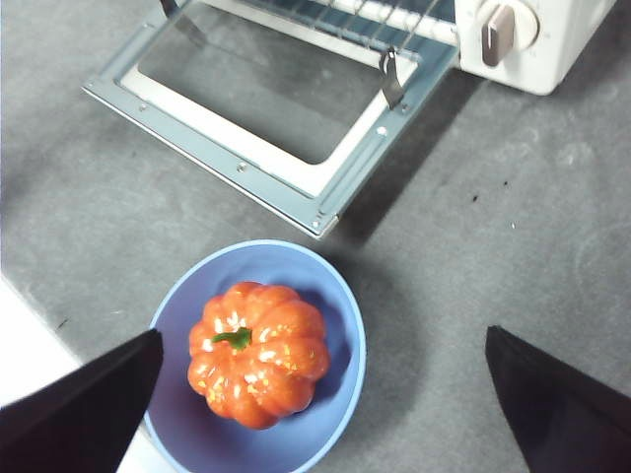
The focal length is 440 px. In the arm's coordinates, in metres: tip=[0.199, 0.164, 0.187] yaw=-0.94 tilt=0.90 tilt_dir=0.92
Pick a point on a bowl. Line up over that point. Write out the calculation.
Bowl: pixel (335, 324)
Where the gripper would land: (417, 408)
Error right in the picture ≈ -0.045 m
Error up in the picture ≈ 0.050 m
Picture right, in the arm's axes = (cos(yaw), sin(yaw)) = (cos(-0.94), sin(-0.94)) = (0.590, -0.808)
Picture up, in the arm's axes = (-sin(yaw), cos(yaw)) = (0.808, 0.590)
Move = error right * picture right + error up * picture up = -0.045 * (0.590, -0.808) + 0.050 * (0.808, 0.590) = (0.014, 0.066) m
Target = tip + move = (0.199, 0.164) + (0.014, 0.066) = (0.213, 0.230) m
Length of the move = sqrt(0.014^2 + 0.066^2) = 0.067 m
Lined up before the move (within 0.02 m)? 0.067 >= 0.02, so no
